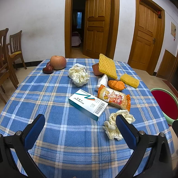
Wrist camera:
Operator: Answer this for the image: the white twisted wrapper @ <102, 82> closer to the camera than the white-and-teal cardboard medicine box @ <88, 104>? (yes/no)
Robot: No.
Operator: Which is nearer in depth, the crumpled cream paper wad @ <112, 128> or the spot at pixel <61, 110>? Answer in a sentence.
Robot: When the crumpled cream paper wad @ <112, 128> and the spot at pixel <61, 110> are compared by distance to the camera, the closer is the crumpled cream paper wad @ <112, 128>.
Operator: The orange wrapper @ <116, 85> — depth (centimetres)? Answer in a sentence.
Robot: From the viewpoint of this photo, the orange wrapper @ <116, 85> is 27.1cm away.
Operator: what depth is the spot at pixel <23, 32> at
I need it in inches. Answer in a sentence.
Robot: The z-distance from the camera to the spot at pixel <23, 32> is 40.3in.
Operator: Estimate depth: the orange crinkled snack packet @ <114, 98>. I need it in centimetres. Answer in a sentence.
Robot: The distance from the camera to the orange crinkled snack packet @ <114, 98> is 21.6cm.
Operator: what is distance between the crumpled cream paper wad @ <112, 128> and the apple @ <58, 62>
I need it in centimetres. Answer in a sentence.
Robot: The straight-line distance between the crumpled cream paper wad @ <112, 128> and the apple @ <58, 62> is 31.7cm.
